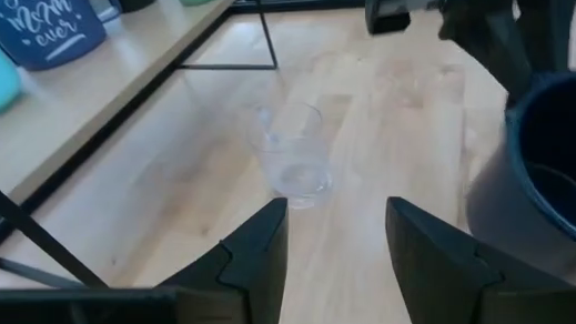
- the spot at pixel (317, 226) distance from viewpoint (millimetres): 352
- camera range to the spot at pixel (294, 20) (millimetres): 704
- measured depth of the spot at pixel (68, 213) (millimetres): 443
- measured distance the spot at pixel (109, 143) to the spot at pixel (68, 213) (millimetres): 127
